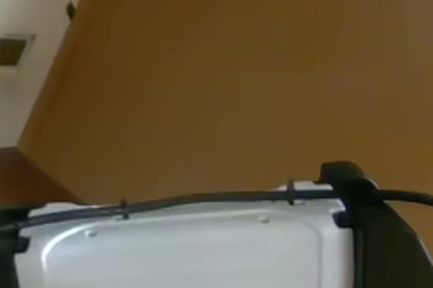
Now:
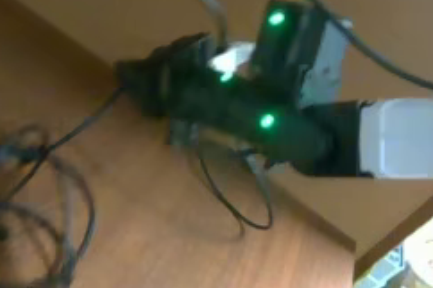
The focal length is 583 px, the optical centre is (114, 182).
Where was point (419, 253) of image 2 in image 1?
out of view
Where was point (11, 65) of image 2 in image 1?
hidden
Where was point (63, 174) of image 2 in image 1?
out of view
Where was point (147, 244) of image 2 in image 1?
out of view
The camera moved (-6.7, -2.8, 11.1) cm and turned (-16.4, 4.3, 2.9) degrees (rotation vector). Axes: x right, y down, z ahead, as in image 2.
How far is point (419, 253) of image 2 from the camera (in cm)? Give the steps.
Same point in image 1: out of view, so can't triangulate
Depth by eye ≈ 241.6 cm
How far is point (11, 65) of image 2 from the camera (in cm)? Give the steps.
Same point in image 1: hidden, so can't triangulate
Depth by eye ≈ 86.5 cm
